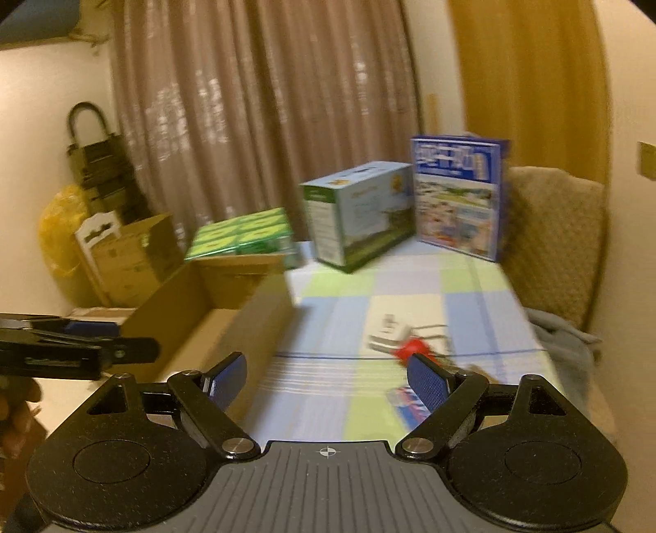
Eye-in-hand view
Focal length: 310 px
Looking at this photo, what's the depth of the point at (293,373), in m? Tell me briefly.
The range from the camera to the point at (293,373) is 0.47 meters.
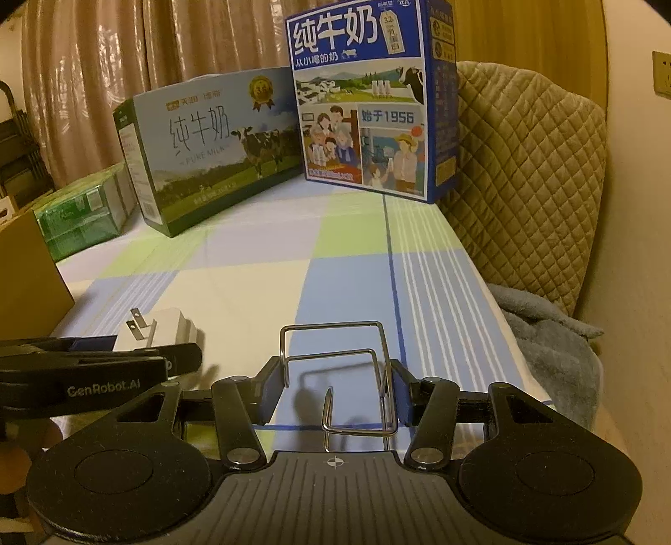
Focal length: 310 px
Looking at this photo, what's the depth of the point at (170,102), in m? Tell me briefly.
The range from the camera to the point at (170,102) is 0.30 meters.
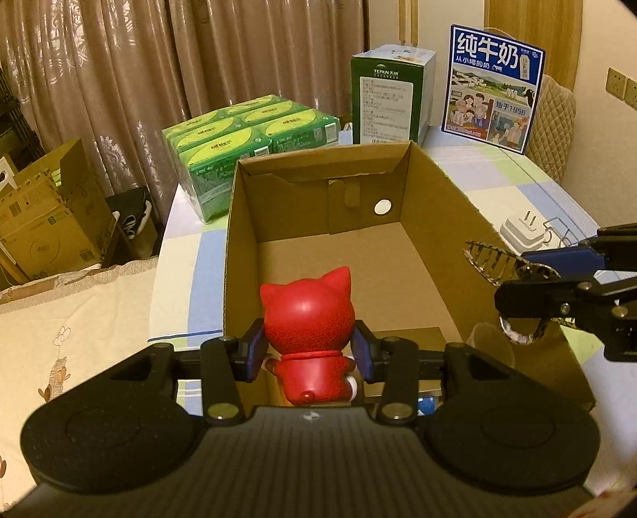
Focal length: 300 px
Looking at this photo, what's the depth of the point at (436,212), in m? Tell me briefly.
The range from the camera to the point at (436,212) is 0.30 meters.
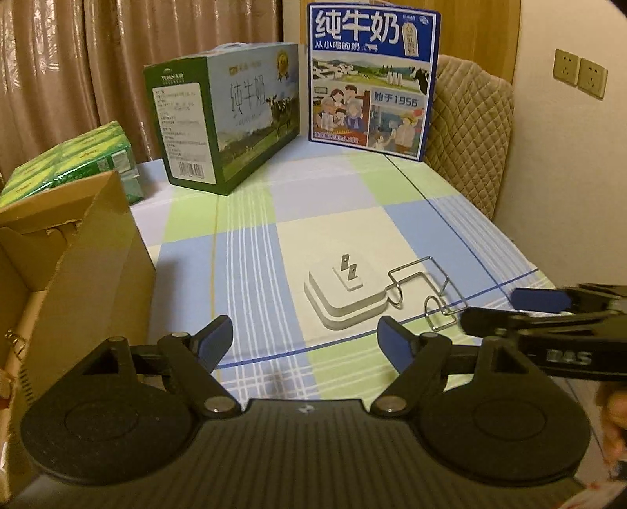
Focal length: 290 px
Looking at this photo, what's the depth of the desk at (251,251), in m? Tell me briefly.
The range from the camera to the desk at (251,251) is 0.32 meters.
